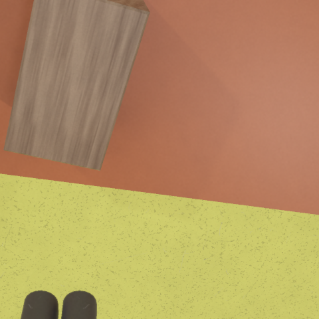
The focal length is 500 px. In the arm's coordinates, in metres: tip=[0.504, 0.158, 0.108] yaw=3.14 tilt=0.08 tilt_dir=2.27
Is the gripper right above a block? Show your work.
Block: at (74, 78)
Going straight down, the gripper lands at: (68, 86)
Offset right in the image ~ 0.003 m
Offset up in the image ~ 0.004 m
Image right, in the arm's axes = (cos(yaw), sin(yaw)) = (cos(3.14), sin(3.14)) = (-1.000, 0.002)
Image up, in the arm's axes = (-sin(yaw), cos(yaw)) = (-0.002, -1.000)
Move = offset right * image right + offset up * image up = 0.003 * (-1.000, 0.002) + 0.004 * (-0.002, -1.000) = (-0.003, -0.004) m
Goal = tip + move = (0.504, 0.158) + (-0.003, -0.004) = (0.501, 0.154) m
Length of the move = sqrt((-0.003)**2 + (-0.004)**2) = 0.005 m
Lined up (within 0.02 m)? 0.005 < 0.02, so yes
